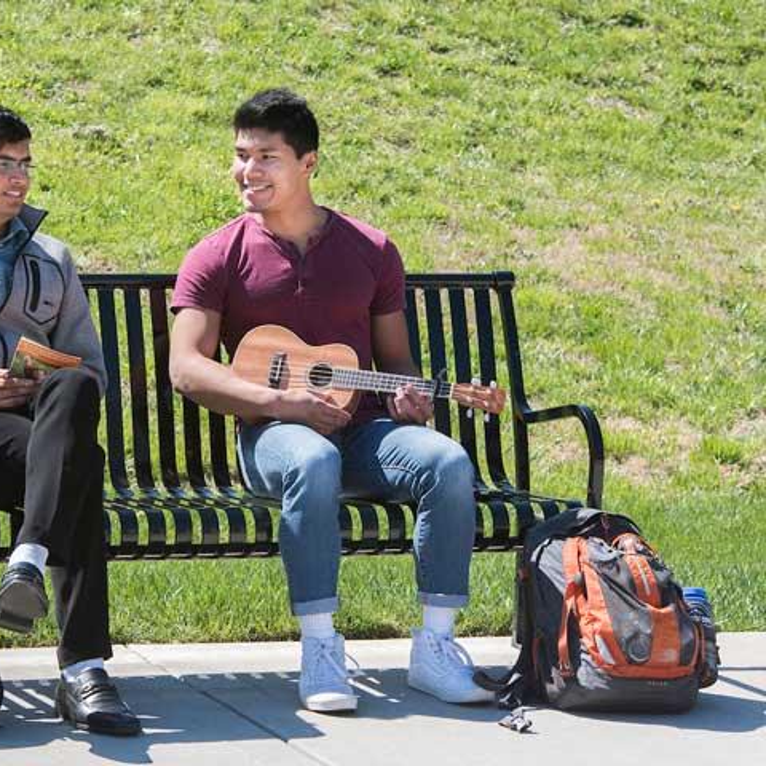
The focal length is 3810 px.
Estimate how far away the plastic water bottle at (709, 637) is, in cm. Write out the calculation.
Edges: (694, 587), (712, 685)
True size ≈ 27.4 cm
Apparent size = √((712 - 694)² + (685 - 587)²) = 100 px
Distance = focal length · true size / apparent size = 3810 · 27.4 / 100 = 1043.9 cm
